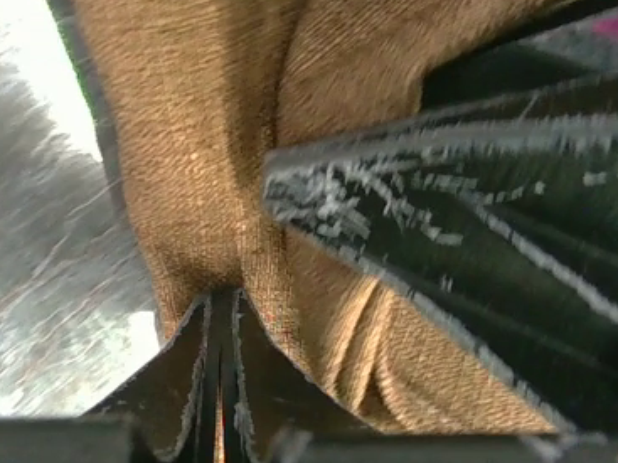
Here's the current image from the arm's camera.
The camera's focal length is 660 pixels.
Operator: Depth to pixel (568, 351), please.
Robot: 105 millimeters
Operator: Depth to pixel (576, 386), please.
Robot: 103 millimeters
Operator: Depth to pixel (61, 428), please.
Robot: 33 millimeters
